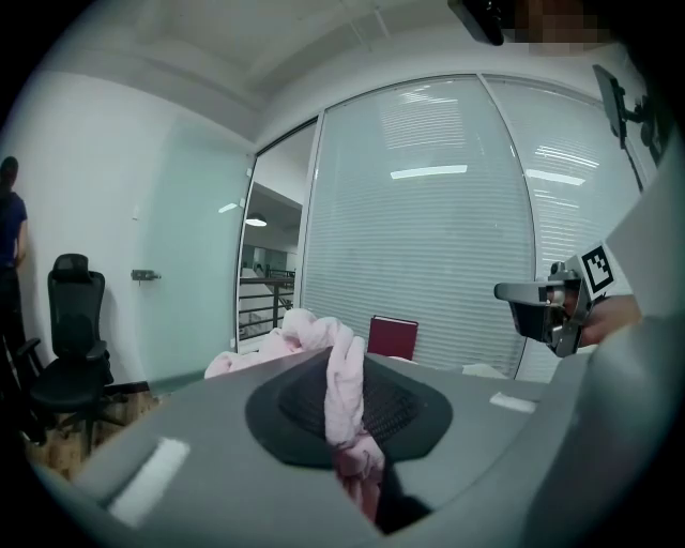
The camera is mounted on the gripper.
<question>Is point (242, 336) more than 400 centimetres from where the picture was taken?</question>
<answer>Nope.</answer>
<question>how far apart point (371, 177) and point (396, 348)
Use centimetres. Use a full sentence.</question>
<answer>The vector from point (371, 177) to point (396, 348) has a length of 81.3 centimetres.</answer>
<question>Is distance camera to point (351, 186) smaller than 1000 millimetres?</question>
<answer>Yep.</answer>
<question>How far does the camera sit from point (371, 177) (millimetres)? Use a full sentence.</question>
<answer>Point (371, 177) is at a depth of 764 millimetres.</answer>
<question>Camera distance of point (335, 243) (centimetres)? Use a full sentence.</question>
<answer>In camera coordinates, point (335, 243) has a depth of 85.1 centimetres.</answer>
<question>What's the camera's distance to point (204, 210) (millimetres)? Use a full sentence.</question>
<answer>Along the camera's viewing axis, point (204, 210) is 1164 millimetres out.</answer>
